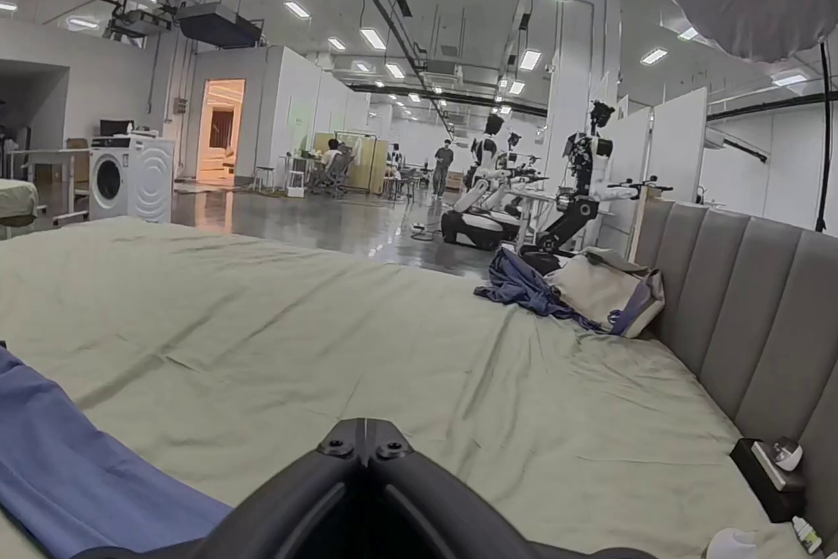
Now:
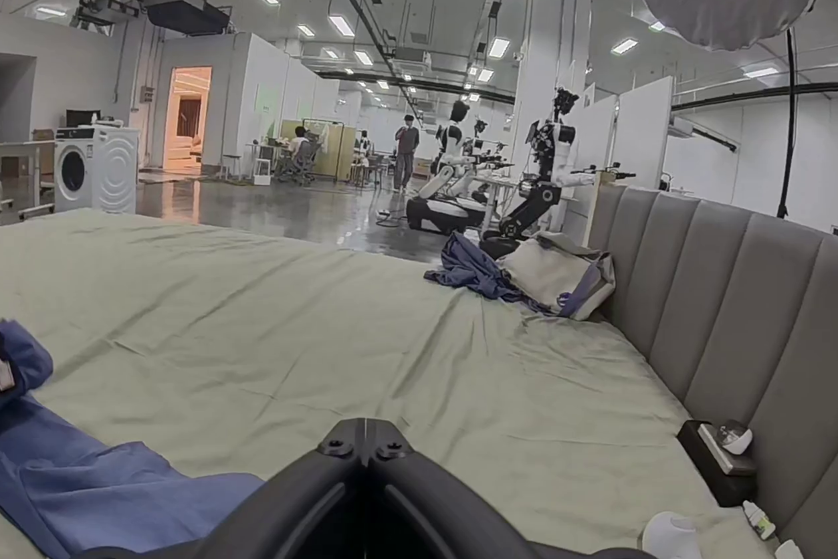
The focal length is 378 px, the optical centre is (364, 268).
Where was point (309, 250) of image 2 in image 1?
[355, 264]
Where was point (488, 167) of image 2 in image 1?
[522, 181]
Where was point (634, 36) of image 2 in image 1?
[663, 46]
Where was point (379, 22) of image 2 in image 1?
[410, 35]
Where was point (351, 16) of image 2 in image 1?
[383, 29]
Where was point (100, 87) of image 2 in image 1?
[134, 97]
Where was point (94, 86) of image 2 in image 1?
[128, 97]
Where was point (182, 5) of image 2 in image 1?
[214, 18]
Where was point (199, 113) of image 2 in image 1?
[231, 125]
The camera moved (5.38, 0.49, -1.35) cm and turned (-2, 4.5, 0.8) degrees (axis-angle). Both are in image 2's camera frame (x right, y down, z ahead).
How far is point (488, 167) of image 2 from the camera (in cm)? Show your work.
Match in image 1: (522, 181)
Lens distortion: too large to triangulate
Estimated depth ≈ 434.2 cm
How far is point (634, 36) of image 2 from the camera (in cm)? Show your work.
Match in image 1: (663, 46)
Lens distortion: too large to triangulate
Estimated depth ≈ 532.5 cm
